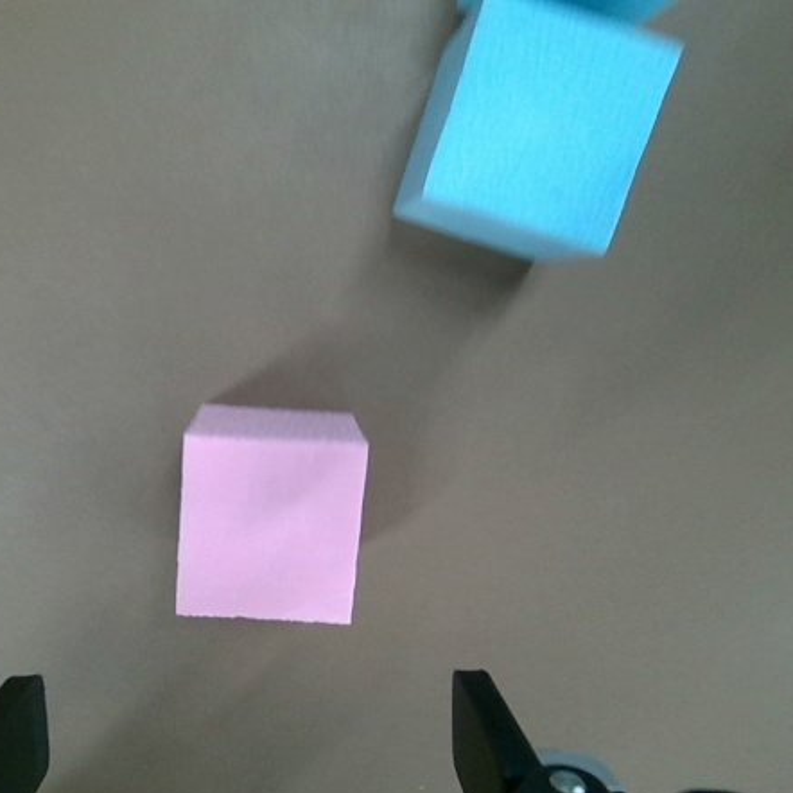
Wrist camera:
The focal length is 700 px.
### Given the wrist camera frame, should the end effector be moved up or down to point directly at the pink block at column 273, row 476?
up

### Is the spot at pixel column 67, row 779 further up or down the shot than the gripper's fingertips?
down

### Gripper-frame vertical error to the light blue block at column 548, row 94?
6.0 inches up

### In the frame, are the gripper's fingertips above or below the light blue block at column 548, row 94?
below

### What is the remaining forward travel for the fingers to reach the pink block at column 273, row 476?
2.3 inches

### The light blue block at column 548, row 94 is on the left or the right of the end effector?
right

